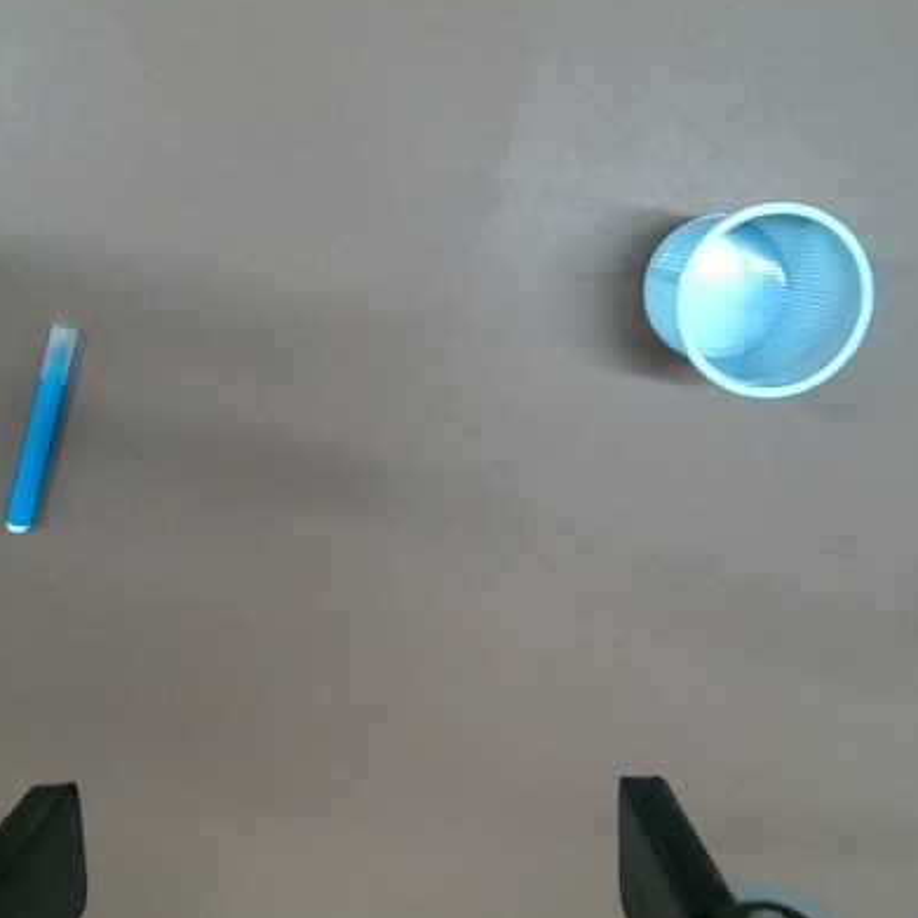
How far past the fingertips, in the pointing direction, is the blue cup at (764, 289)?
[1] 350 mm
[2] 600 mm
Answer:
[1]
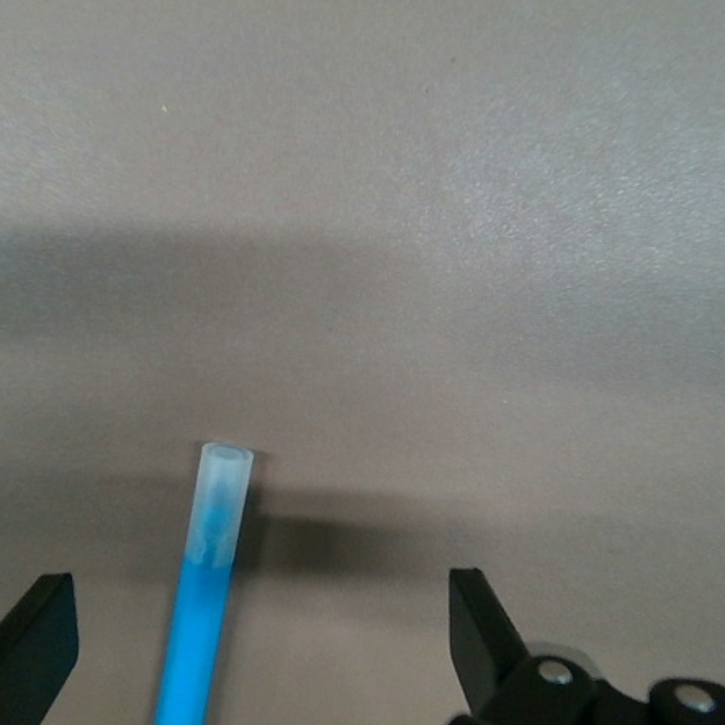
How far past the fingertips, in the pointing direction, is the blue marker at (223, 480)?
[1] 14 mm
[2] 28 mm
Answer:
[2]
